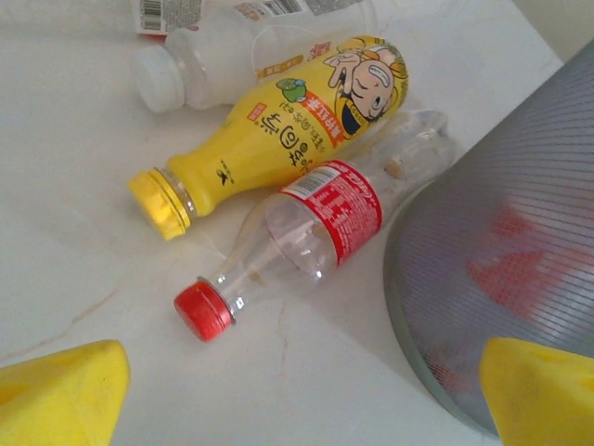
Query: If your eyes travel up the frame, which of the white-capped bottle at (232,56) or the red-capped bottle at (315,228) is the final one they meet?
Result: The white-capped bottle
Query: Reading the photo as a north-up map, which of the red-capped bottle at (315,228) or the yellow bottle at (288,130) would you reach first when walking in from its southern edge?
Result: The red-capped bottle
